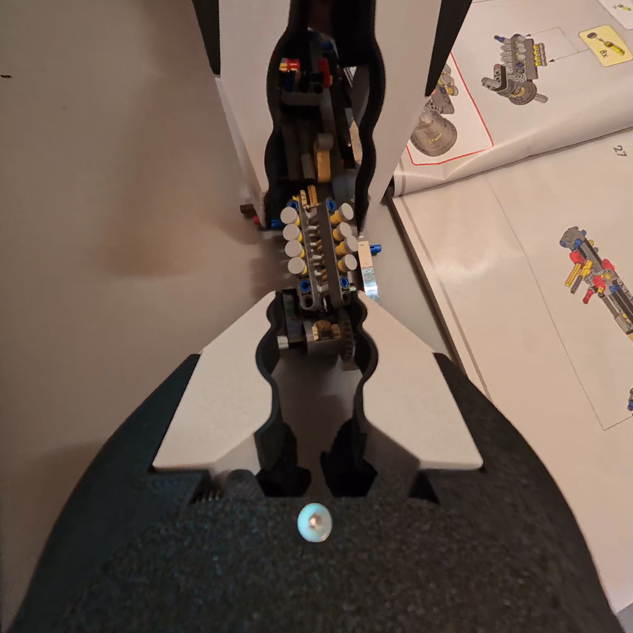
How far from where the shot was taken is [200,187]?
0.174m

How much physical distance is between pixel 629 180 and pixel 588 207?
0.039 metres

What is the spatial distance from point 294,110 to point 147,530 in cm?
19.9

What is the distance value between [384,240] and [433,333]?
0.064 meters

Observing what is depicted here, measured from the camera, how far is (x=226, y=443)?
2.60 inches

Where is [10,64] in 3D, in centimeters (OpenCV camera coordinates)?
(-17.9, -14.7, 17.5)

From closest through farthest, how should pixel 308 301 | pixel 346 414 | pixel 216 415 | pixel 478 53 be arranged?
pixel 216 415
pixel 308 301
pixel 346 414
pixel 478 53

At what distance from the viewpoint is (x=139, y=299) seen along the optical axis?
0.531 ft

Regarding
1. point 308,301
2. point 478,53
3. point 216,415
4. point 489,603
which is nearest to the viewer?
point 489,603

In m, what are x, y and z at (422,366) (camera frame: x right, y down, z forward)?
(0.033, 0.015, 0.088)

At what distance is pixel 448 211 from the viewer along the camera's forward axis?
0.181 m

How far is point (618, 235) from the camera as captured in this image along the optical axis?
188mm

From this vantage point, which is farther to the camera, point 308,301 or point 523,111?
point 523,111

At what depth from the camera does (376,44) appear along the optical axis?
0.110 metres

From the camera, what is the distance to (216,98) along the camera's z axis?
0.183 m

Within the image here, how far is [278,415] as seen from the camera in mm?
74

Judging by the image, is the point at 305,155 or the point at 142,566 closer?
the point at 142,566

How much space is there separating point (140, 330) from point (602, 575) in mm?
291

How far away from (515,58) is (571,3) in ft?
0.208

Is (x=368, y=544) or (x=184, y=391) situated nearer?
(x=368, y=544)

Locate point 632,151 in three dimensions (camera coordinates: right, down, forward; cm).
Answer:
(21.7, -11.3, 19.8)

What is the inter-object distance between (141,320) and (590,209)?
11.31 inches

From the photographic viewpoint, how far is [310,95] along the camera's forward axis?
163 millimetres
